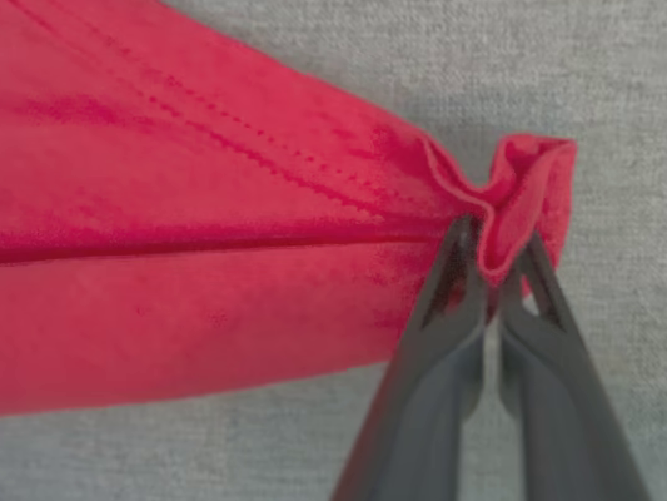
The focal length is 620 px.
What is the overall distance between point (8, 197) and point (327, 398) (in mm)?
76

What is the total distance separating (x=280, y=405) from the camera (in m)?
0.140

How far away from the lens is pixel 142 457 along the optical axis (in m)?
0.149

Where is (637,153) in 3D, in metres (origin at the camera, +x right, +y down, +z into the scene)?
(0.060, -0.019, 0.112)

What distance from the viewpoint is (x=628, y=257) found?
0.117 meters

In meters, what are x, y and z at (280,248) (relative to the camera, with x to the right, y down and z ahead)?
(-0.010, -0.001, 0.126)

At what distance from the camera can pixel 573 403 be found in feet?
0.216

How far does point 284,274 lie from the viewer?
12.7 cm

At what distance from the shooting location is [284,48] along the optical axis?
0.122 m

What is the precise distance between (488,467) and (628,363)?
0.037 m

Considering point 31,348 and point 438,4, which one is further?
point 31,348

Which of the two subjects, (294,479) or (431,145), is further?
(294,479)

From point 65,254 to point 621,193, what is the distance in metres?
0.113

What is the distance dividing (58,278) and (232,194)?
0.128 ft

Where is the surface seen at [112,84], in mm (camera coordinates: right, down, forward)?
(-42, -33, 127)

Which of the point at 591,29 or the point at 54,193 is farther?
the point at 54,193

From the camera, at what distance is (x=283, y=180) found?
0.124 meters

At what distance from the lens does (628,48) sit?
0.109 metres

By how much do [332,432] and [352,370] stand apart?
0.58 inches

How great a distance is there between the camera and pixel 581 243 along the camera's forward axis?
0.389ft
